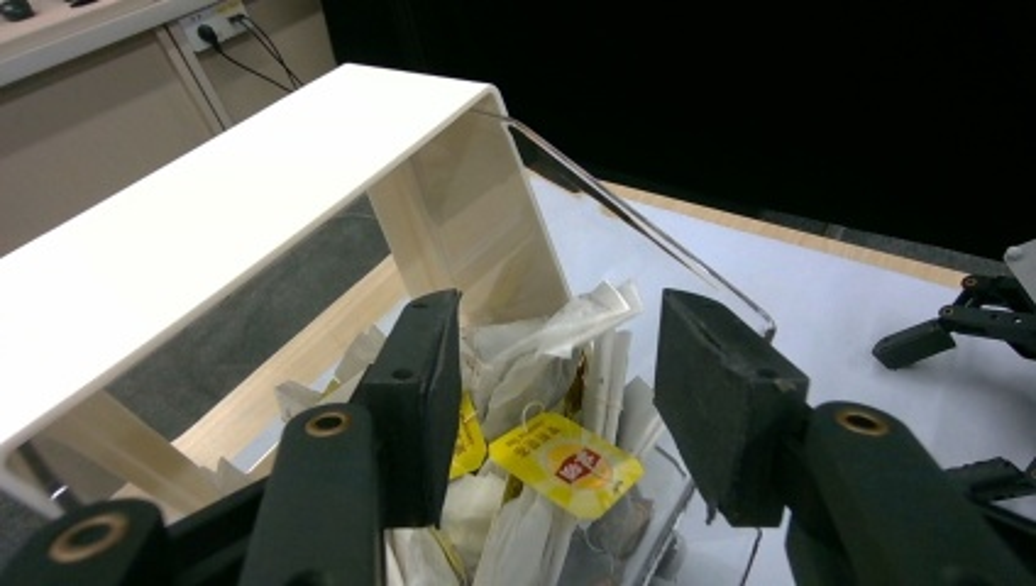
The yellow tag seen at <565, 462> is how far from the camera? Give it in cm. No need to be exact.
12 centimeters

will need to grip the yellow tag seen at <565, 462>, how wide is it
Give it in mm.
31 millimeters

